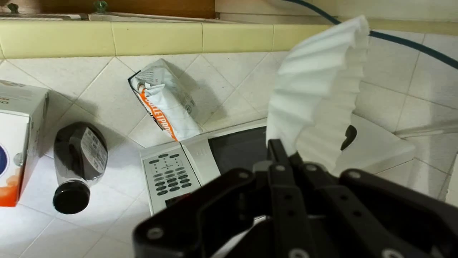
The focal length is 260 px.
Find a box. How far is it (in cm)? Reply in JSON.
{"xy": [21, 136], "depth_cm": 33.3}
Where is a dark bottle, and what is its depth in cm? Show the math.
Location: (80, 154)
Opposite edges: (55, 167), (106, 168)
Span in pixels = sqrt((106 - 55)**2 + (168 - 167)**2) = 51 px
Real span ~ 7.8 cm
Depth = focal length * real span / span in pixels = 260 * 7.8 / 51 = 39.8 cm
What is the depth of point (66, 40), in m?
0.417
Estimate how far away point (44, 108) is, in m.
0.412
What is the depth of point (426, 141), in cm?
50.1
